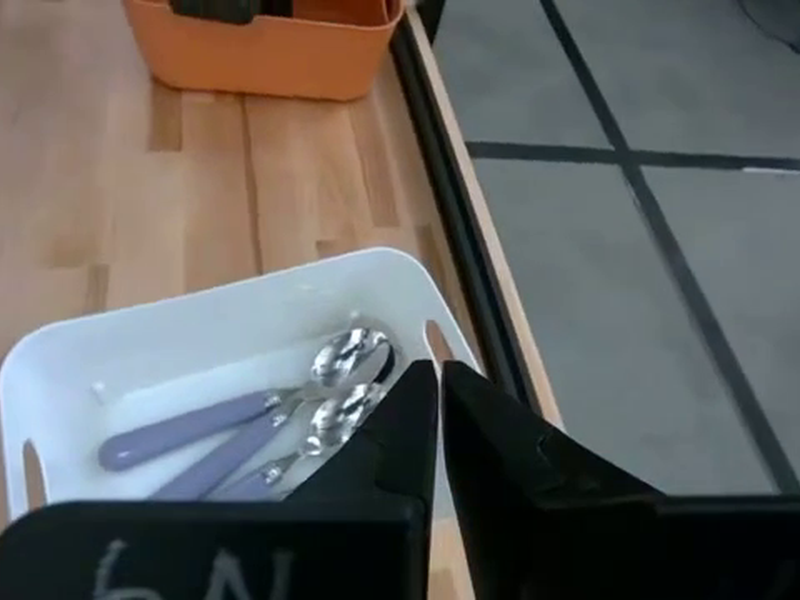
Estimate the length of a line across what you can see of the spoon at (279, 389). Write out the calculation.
Real size ~ 16.1 cm
Endpoints: (105, 468), (388, 341)
Apparent size = sqrt((388 - 105)**2 + (468 - 341)**2) = 310 px
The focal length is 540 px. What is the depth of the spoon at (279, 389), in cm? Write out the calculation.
Distance from the camera = focal length * real size / apparent size = 540 * 16.1 / 310 = 28.0 cm
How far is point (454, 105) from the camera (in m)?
1.77
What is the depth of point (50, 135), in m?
0.37
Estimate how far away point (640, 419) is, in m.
1.32
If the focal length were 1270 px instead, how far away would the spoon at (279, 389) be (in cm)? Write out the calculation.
Distance from the camera = focal length * real size / apparent size = 1270 * 16.1 / 310 = 66.0 cm
